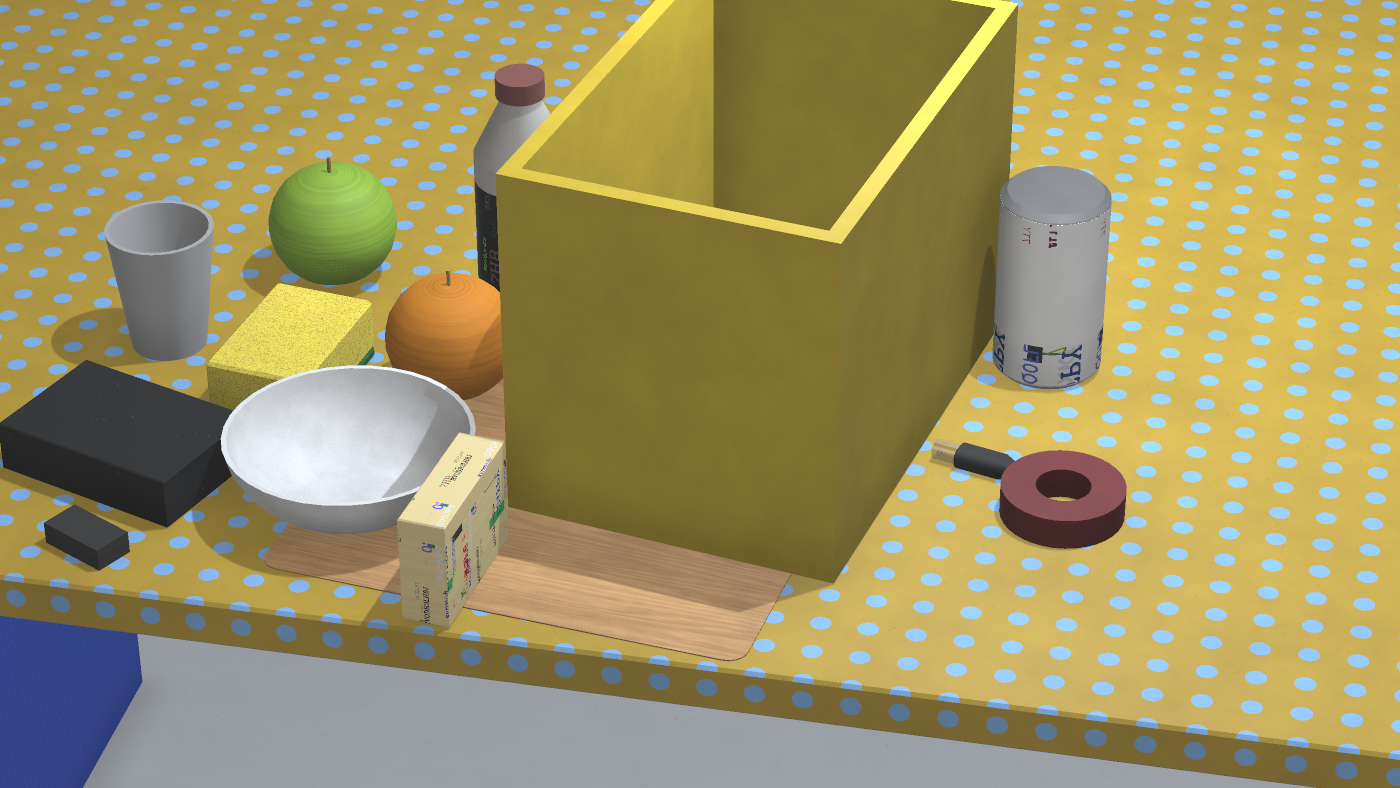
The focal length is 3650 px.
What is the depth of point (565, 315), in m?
2.011
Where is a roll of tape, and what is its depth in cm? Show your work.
Location: (1062, 517)
Endpoints: (1000, 495), (1125, 503)
Size in the image = sqrt((1125 - 1000)**2 + (503 - 495)**2) = 125 px
Actual size ~ 7.1 cm
Distance = focal length * actual size / size in the image = 3650 * 7.1 / 125 = 207.3 cm
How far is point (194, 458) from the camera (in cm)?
208.7
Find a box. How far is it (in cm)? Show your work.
Location: (119, 442)
Endpoints: (21, 407), (228, 478)
Size in the image = sqrt((228 - 21)**2 + (478 - 407)**2) = 219 px
Actual size ~ 13.0 cm
Distance = focal length * actual size / size in the image = 3650 * 13.0 / 219 = 216.7 cm
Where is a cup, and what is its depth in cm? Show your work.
Location: (163, 275)
Endpoints: (152, 201), (190, 355)
Size in the image = sqrt((190 - 152)**2 + (355 - 201)**2) = 159 px
Actual size ~ 9.8 cm
Distance = focal length * actual size / size in the image = 3650 * 9.8 / 159 = 225.0 cm
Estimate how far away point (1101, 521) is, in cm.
206.1
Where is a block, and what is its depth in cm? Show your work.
Location: (86, 537)
Endpoints: (51, 518), (122, 556)
Size in the image = sqrt((122 - 51)**2 + (556 - 518)**2) = 81 px
Actual size ~ 4.8 cm
Distance = focal length * actual size / size in the image = 3650 * 4.8 / 81 = 216.3 cm
